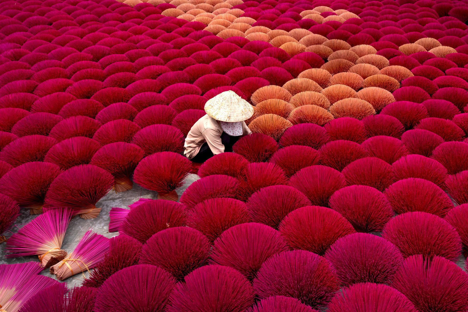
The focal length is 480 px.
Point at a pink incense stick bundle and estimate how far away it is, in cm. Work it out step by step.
Pixel: (79, 190)
Endpoints: (44, 203), (113, 178)
Apparent size = sqrt((113 - 44)**2 + (203 - 178)**2) = 73 px
Physical size ~ 53.2 cm
Depth = focal length * physical size / apparent size = 480 * 53.2 / 73 = 349.8 cm
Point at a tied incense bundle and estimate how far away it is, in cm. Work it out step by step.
Pixel: (82, 256)
Endpoints: (56, 276), (106, 237)
Apparent size = sqrt((106 - 56)**2 + (276 - 237)**2) = 63 px
Physical size ~ 39.8 cm
Depth = focal length * physical size / apparent size = 480 * 39.8 / 63 = 303.2 cm
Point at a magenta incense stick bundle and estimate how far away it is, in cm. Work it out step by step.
Pixel: (41, 238)
Endpoints: (6, 257), (70, 219)
Apparent size = sqrt((70 - 6)**2 + (257 - 219)**2) = 74 px
Physical size ~ 49.5 cm
Depth = focal length * physical size / apparent size = 480 * 49.5 / 74 = 321.1 cm
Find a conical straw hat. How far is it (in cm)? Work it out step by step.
Pixel: (229, 107)
Endpoints: (205, 104), (253, 110)
Apparent size = sqrt((253 - 205)**2 + (110 - 104)**2) = 48 px
Physical size ~ 39.1 cm
Depth = focal length * physical size / apparent size = 480 * 39.1 / 48 = 391.0 cm
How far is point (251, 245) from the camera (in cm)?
285.1
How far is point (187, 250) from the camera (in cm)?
286.5
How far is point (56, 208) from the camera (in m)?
3.366
